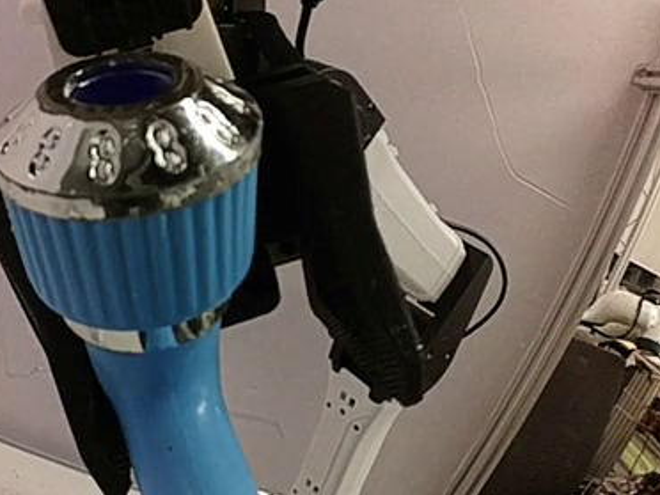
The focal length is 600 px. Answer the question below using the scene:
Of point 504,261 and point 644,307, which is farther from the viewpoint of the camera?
point 644,307

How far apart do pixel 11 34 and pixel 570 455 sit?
5.492 ft

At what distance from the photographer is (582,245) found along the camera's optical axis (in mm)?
757

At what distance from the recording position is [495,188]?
718mm

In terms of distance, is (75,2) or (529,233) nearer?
(75,2)

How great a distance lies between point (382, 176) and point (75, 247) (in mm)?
282

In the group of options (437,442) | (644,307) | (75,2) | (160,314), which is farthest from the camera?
(644,307)

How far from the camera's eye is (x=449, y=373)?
785mm

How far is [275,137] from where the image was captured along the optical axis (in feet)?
0.49

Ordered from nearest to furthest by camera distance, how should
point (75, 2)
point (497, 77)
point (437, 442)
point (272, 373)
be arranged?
point (75, 2), point (497, 77), point (272, 373), point (437, 442)

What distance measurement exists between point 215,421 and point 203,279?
0.096ft

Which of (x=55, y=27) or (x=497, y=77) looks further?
(x=497, y=77)

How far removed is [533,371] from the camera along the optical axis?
30.45 inches

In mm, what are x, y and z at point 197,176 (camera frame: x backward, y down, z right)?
(-71, -9, -16)

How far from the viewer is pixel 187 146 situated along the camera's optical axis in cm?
7.2

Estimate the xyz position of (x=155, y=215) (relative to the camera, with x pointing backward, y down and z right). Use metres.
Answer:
(-0.068, -0.004, -0.020)

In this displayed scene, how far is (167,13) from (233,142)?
2.77 inches

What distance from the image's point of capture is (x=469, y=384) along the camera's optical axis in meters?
0.79

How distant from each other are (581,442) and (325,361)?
3.907 feet

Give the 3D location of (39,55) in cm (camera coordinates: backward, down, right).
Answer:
(-59.7, -21.8, -31.7)

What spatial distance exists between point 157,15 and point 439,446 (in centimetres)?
78.6

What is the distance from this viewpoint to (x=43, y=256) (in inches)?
2.81

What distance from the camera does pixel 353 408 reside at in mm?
493
